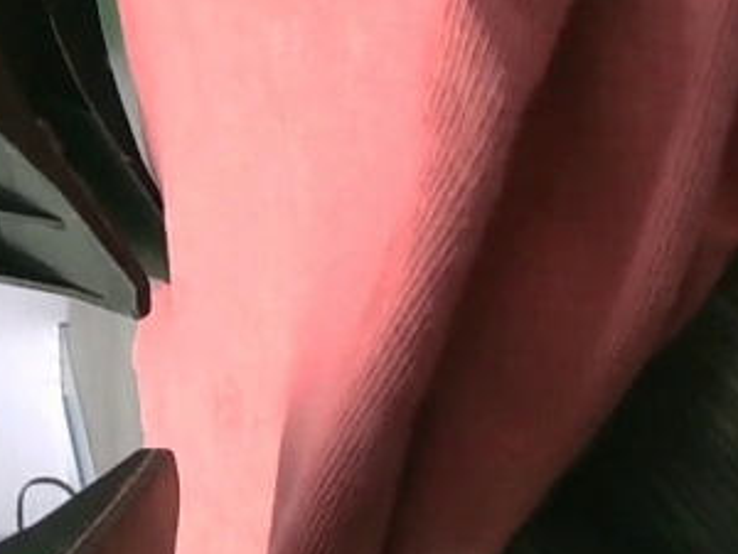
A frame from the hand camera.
Depth estimate for pixel (1, 190), please. Measure in cm. A rough figure will do. Spell it out. thirty centimetres
Distance from pixel (207, 178) to pixel (576, 222)? Measure in cm. A rough figure will do. Spell it out. eleven centimetres
Estimate how far pixel (611, 540) lies from pixel (365, 244) in the physical scene. Measure in cm. A rough figure will do. Spell it out. four centimetres
What distance separates pixel (94, 205) from pixel (1, 190)? Measure in cm. A rough figure will do. Spell it out. four centimetres
